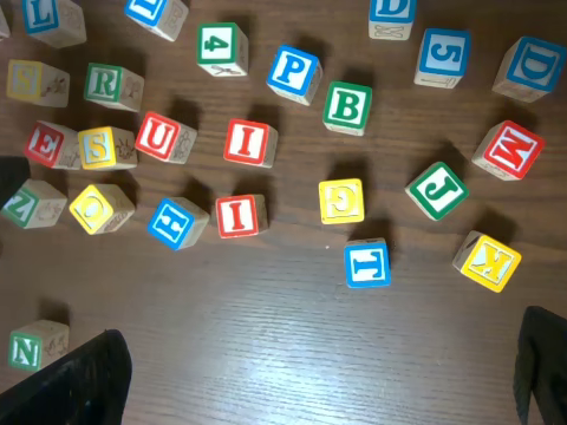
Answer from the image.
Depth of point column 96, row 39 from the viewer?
0.338 m.

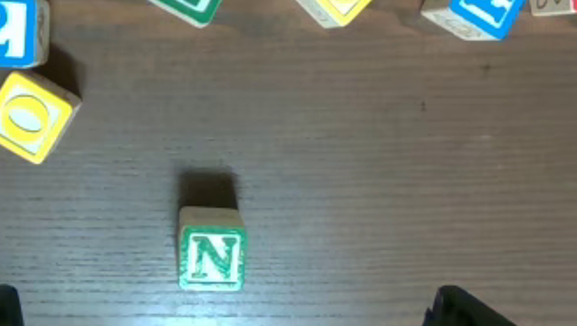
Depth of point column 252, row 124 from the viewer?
0.281 m.

